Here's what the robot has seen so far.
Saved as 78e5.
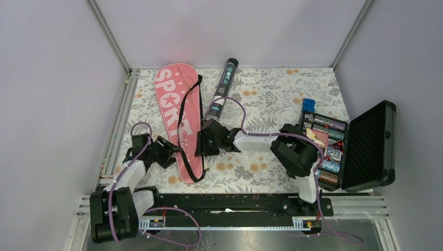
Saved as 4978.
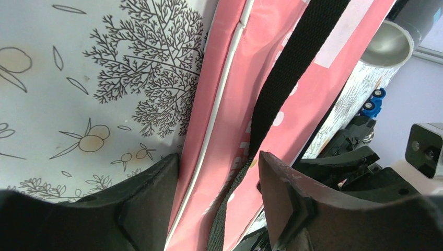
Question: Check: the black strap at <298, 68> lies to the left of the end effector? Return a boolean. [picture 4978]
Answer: false

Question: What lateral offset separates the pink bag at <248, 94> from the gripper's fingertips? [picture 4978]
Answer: 1.7 centimeters to the right

